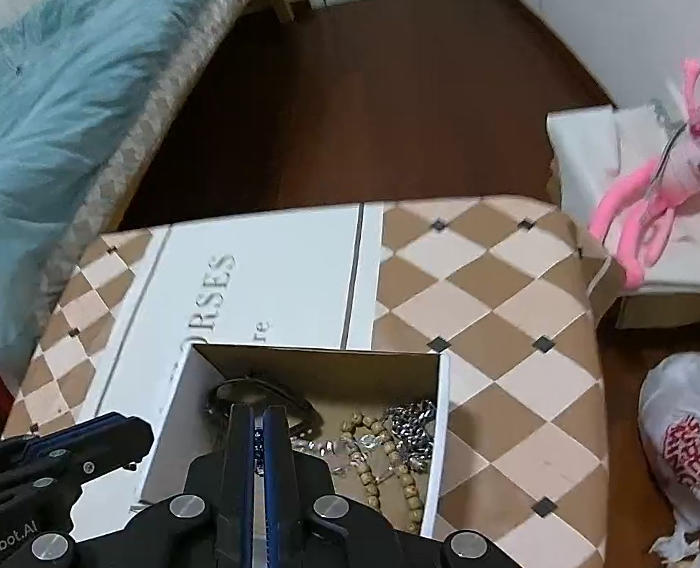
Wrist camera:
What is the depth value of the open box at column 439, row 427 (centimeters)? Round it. 23 cm
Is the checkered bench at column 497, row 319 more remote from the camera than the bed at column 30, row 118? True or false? False
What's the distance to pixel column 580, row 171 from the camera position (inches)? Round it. 29 in
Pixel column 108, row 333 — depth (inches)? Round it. 16 in
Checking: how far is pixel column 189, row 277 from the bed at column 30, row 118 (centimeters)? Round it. 46 cm
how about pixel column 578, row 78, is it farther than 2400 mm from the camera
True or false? False
